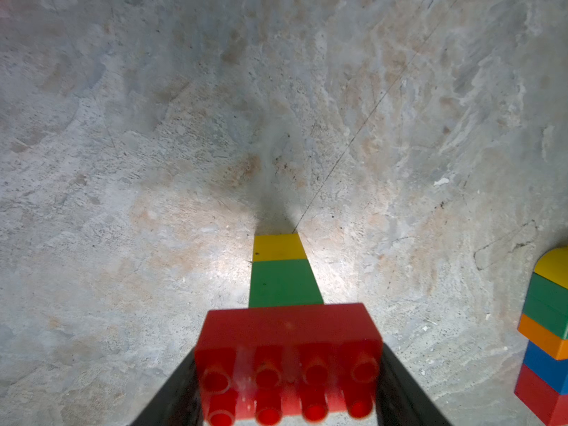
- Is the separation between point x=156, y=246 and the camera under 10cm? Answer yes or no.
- No
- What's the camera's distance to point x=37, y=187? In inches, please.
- It's about 5.9in away.
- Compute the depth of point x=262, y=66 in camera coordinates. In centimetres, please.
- I'd say 14.3cm.
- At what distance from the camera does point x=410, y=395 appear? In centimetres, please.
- The camera is 6.5cm from point x=410, y=395.
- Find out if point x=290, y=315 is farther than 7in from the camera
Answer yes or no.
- No
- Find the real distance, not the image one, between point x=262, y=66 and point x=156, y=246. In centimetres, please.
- They're about 12.9cm apart.
